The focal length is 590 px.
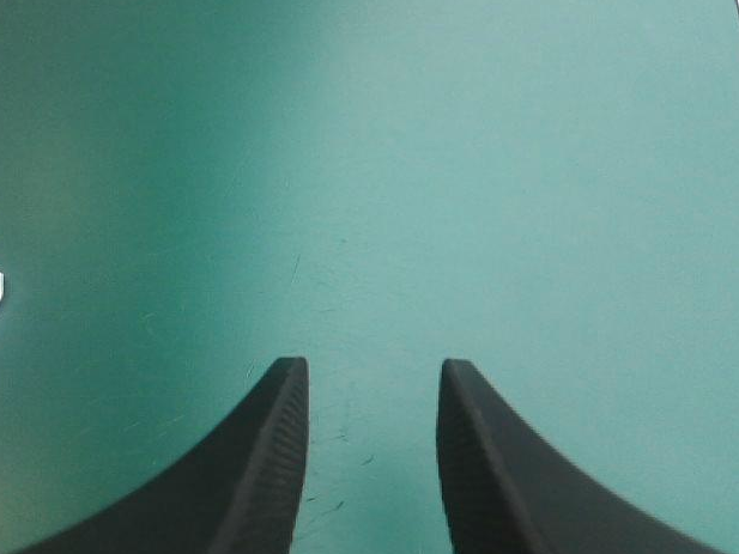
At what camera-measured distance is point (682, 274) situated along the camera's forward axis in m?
0.43

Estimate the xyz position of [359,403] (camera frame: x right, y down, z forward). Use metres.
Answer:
(-0.007, 0.087, 0.410)

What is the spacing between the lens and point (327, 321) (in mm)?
428

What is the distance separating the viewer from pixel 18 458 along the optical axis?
400mm

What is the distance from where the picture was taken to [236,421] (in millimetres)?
93

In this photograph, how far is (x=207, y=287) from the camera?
43.7 cm

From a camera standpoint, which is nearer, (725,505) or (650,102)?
(725,505)

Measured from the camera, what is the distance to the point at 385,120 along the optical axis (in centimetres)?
47.8

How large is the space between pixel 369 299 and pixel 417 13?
264 millimetres

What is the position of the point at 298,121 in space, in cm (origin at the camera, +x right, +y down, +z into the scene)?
(-5.8, -12.8, 47.9)

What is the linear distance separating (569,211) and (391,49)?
0.667ft

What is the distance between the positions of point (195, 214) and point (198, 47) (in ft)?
0.52

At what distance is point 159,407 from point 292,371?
0.33 m

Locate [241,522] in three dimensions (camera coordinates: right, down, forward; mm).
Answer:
(-14, 27, 68)

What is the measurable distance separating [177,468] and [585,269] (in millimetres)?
401

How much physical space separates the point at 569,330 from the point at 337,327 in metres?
0.16

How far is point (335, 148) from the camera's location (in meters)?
0.47

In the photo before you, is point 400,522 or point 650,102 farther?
point 650,102

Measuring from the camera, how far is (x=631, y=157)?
463mm

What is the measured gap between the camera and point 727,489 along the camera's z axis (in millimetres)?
387
